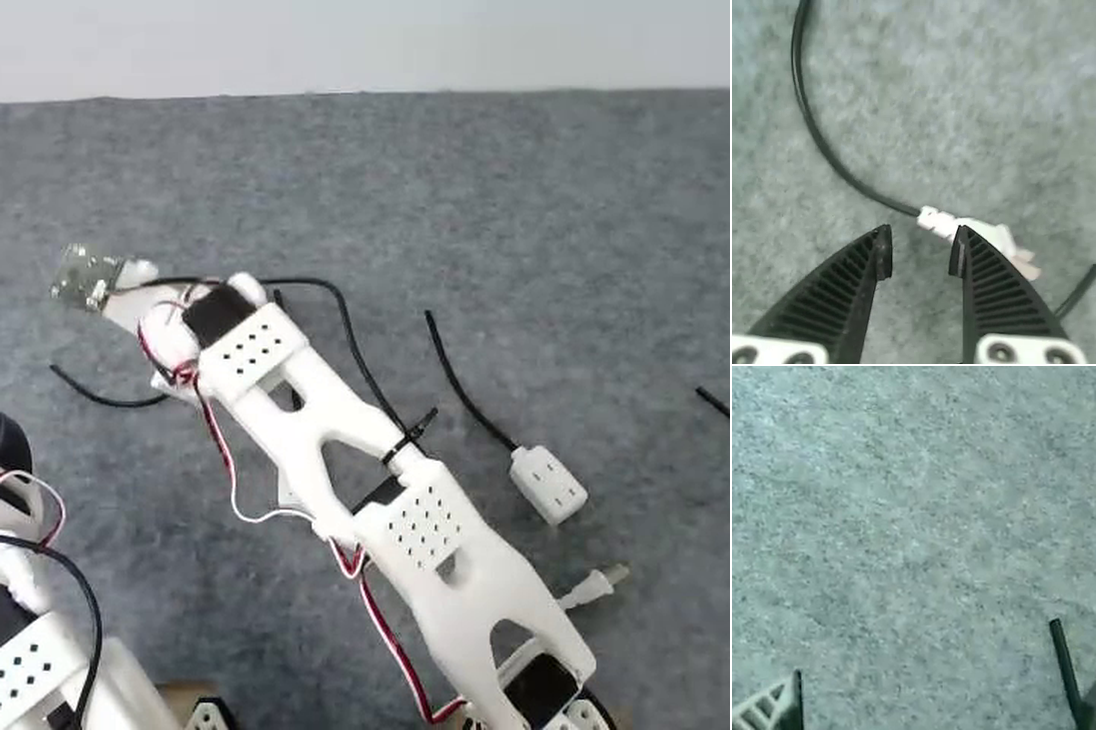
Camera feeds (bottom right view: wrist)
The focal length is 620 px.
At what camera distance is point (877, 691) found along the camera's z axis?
0.174 m

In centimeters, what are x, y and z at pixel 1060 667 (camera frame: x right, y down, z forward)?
(4.6, 3.8, 20.0)

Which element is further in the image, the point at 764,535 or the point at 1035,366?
the point at 1035,366

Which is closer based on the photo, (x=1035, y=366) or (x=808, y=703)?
(x=808, y=703)

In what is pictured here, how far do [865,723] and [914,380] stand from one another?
0.412ft

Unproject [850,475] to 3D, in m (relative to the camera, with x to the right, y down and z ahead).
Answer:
(-0.021, -0.024, 0.202)

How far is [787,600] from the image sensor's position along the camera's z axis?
176mm

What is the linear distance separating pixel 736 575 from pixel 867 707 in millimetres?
53

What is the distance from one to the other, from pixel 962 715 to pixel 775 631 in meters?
0.060

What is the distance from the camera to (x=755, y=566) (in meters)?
0.177

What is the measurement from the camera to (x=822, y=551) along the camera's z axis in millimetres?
187

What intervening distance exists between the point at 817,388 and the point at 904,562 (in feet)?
0.226

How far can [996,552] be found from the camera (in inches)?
8.28

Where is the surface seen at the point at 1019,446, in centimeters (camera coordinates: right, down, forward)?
(3.8, -3.7, 23.3)

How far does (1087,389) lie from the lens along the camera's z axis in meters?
0.256

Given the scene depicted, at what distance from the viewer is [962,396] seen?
0.765 ft

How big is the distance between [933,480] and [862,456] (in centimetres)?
2.6

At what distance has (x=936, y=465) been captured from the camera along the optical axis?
0.217 m

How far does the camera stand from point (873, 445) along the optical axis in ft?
0.691
